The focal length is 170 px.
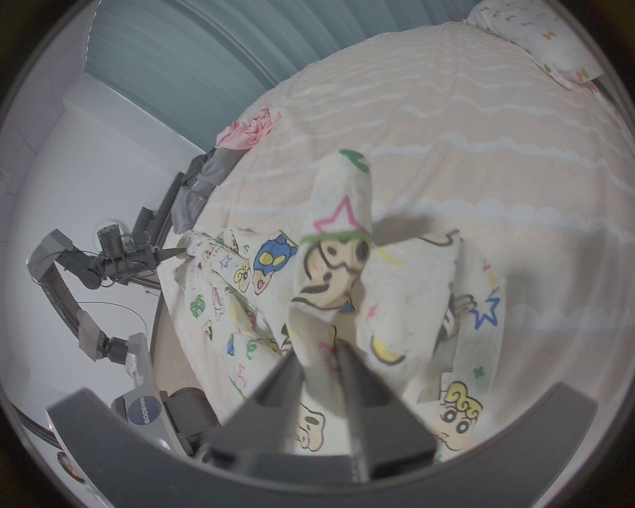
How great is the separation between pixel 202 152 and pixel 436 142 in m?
2.878

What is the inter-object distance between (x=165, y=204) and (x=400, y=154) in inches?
104.89

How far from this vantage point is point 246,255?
210mm

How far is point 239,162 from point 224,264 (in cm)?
39.7

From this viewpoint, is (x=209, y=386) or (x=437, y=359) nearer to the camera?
(x=437, y=359)

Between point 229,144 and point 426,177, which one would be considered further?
point 229,144

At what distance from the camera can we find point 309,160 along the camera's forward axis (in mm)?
241

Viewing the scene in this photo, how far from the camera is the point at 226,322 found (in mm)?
204

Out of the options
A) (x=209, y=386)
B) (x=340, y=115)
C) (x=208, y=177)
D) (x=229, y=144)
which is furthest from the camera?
(x=208, y=177)

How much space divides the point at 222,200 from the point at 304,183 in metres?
0.287

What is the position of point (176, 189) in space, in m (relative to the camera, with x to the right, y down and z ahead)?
(-1.894, -0.872, 1.817)

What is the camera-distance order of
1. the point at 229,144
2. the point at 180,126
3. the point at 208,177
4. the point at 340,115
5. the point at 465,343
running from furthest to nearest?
the point at 180,126
the point at 208,177
the point at 229,144
the point at 340,115
the point at 465,343

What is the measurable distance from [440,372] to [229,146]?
25.28 inches

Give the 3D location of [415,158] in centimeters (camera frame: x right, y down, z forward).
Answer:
(9.8, -9.5, 14.3)

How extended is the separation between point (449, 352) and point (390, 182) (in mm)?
149

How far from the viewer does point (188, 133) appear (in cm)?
160.4

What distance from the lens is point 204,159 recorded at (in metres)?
0.662

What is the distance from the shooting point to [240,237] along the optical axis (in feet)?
0.767

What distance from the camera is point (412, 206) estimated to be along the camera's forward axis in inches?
5.22

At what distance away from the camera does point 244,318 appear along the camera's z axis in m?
0.171

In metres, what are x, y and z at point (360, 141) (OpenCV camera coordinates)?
(0.057, -0.144, 0.192)

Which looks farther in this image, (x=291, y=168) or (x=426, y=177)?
(x=291, y=168)

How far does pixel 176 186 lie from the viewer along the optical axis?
5.947ft
